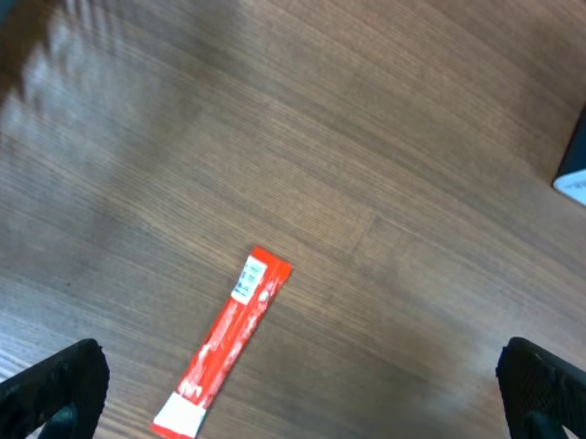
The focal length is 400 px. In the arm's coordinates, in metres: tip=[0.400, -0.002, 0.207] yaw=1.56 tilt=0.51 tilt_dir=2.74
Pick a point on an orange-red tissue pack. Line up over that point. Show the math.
Orange-red tissue pack: at (267, 270)
Where the gripper would land: (243, 266)
Offset right in the image: about 0.020 m
Offset up in the image: about -0.003 m
Image right, in the arm's axes = (cos(yaw), sin(yaw)) = (cos(1.56), sin(1.56)) = (0.011, 1.000)
Image up, in the arm's axes = (-sin(yaw), cos(yaw)) = (-1.000, 0.011)
Move = offset right * image right + offset up * image up = 0.020 * (0.011, 1.000) + (-0.003) * (-1.000, 0.011) = (0.003, 0.020) m
New position = tip + move = (0.400, -0.002) + (0.003, 0.020) = (0.403, 0.018) m
Distance to move = sqrt(0.003^2 + 0.020^2) = 0.02022 m
Lined up already (within 0.02 m)? 0.02022 >= 0.02, so no
